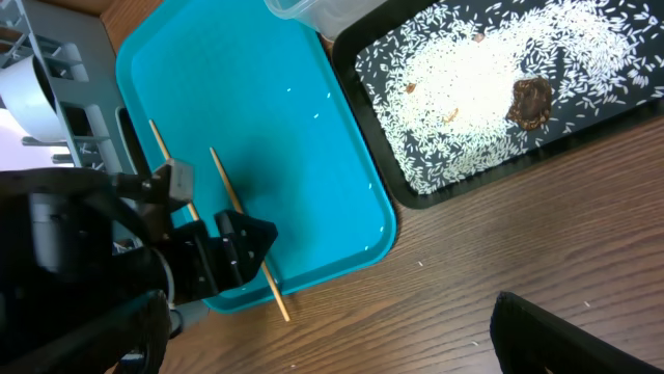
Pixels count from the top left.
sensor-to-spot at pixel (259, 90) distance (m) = 0.409
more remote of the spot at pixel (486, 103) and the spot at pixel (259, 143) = spot at pixel (259, 143)
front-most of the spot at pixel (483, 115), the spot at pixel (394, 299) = spot at pixel (483, 115)
